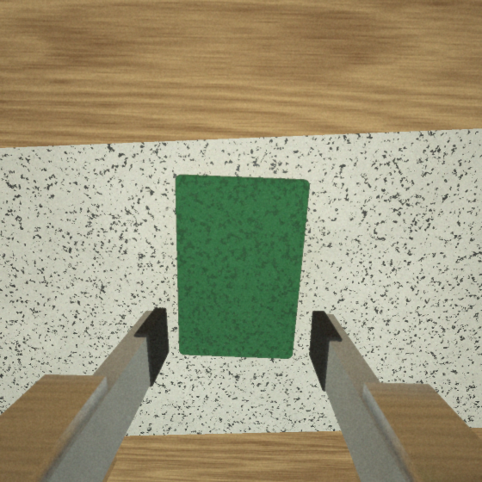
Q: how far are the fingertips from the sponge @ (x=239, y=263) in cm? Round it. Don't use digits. four centimetres
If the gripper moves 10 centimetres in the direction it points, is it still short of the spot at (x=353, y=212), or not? no
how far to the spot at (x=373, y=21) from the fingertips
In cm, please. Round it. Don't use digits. twenty centimetres
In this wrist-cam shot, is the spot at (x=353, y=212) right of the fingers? yes
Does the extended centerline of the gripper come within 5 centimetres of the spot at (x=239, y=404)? no
